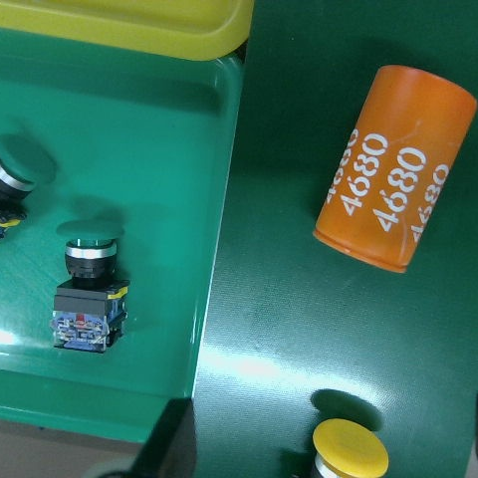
If the camera had to dodge the orange cylinder at (416, 117), which way should it dodge, left or right?

left

Should the camera swing left or right to carry the orange cylinder at (416, 117) away from the centre of the view?

left

